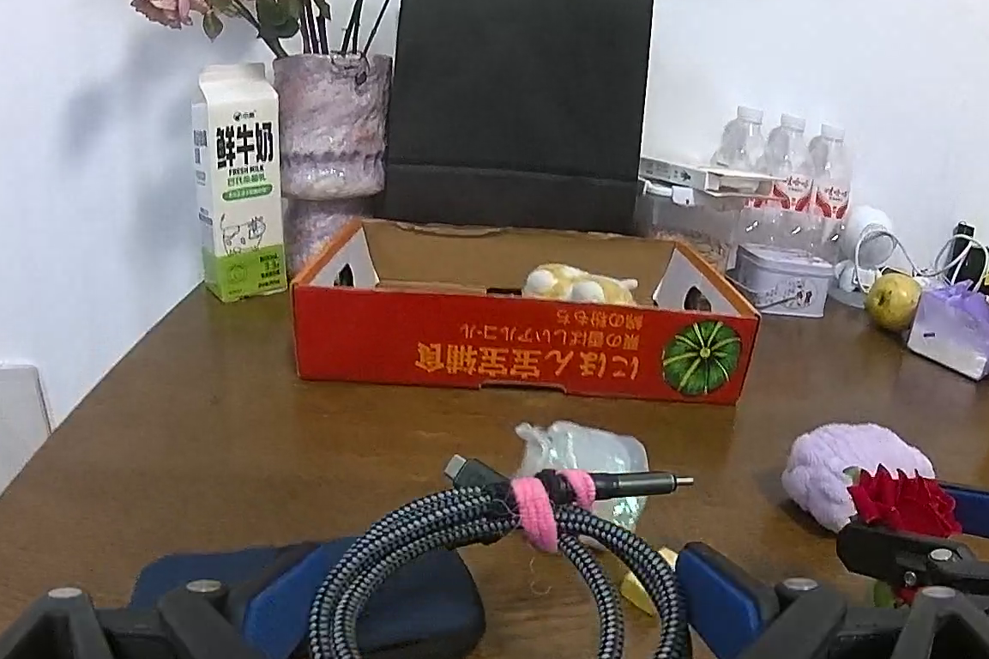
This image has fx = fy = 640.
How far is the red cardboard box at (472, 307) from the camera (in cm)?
44.1
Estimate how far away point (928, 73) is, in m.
0.666
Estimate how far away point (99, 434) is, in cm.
36.1
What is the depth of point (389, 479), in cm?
34.7
